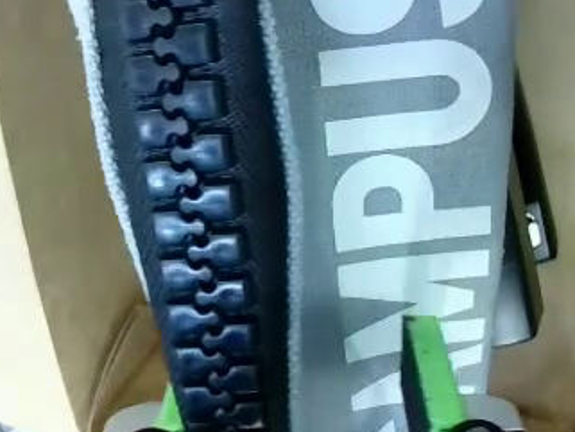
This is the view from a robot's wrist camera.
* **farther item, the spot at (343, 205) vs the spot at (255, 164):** spot at (343, 205)
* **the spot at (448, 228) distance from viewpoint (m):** 0.125
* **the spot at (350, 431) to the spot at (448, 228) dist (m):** 0.046
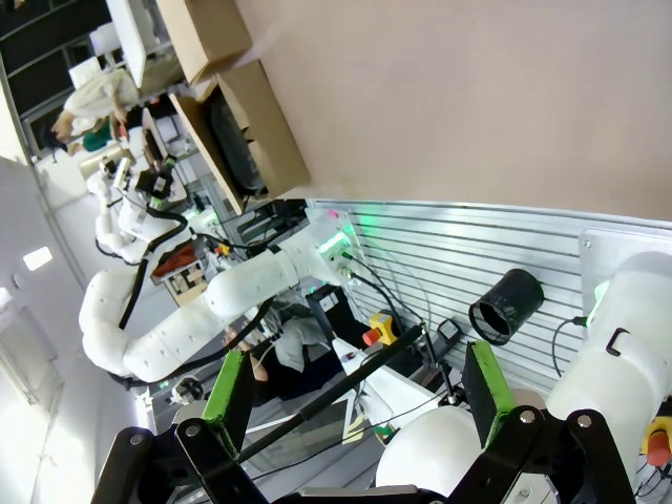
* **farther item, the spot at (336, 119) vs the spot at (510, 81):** spot at (336, 119)
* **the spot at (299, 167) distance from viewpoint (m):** 0.671
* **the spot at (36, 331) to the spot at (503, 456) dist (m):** 3.716
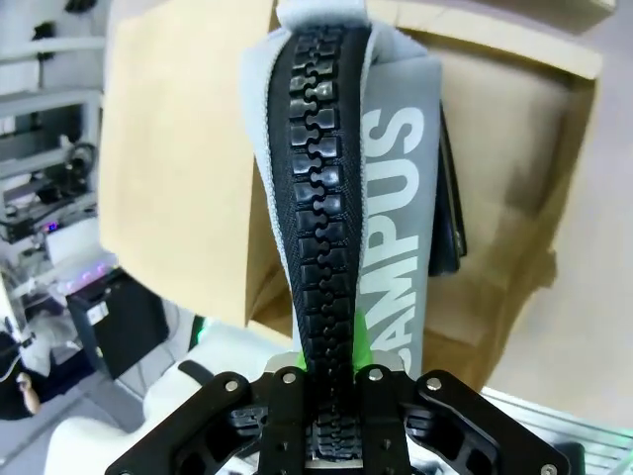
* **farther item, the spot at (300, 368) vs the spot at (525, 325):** spot at (525, 325)
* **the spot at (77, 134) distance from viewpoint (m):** 1.674
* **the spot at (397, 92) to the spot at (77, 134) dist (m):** 2.168
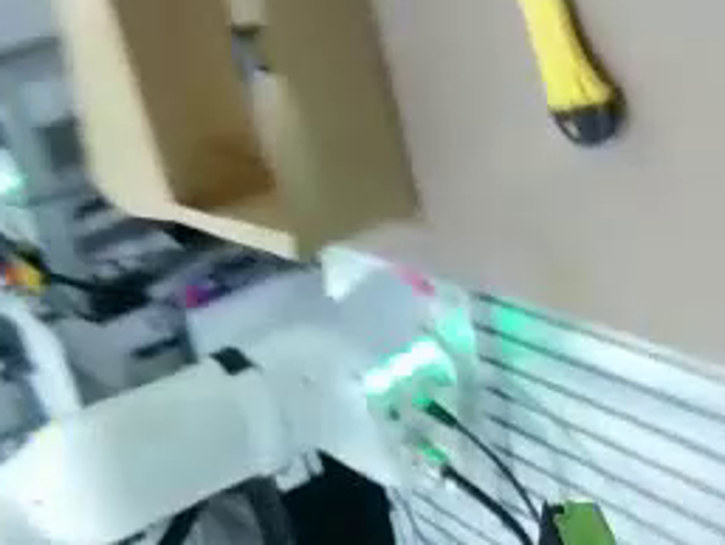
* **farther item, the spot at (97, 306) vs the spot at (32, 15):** spot at (32, 15)
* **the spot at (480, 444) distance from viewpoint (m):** 0.900
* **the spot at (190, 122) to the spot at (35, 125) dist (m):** 1.696
